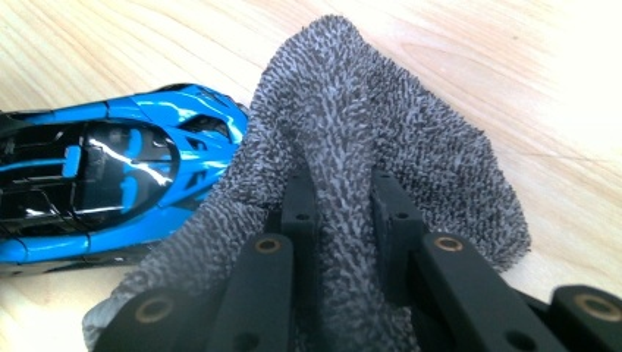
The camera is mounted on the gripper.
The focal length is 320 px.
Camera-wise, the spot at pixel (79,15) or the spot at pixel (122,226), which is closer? spot at pixel (122,226)
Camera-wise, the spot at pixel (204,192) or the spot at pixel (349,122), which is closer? spot at pixel (349,122)
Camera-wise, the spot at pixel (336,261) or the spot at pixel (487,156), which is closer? spot at pixel (336,261)
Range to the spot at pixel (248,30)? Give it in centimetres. 16.4
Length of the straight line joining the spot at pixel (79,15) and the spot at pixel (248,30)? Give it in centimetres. 10.4
